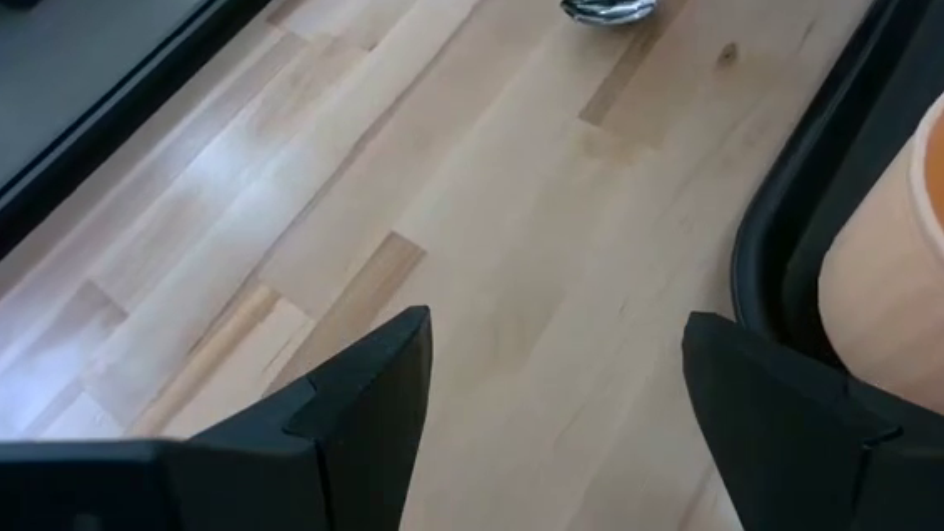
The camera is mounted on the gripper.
Relative to where the gripper currently aims, the spoon lies 4.3 cm right and 7.4 cm up.
Along the tool axis, the spoon sits beyond the tool tip by 20.9 cm.
Lining the jaws up with the cup requires a translation of 8.9 cm right and 0.2 cm up.
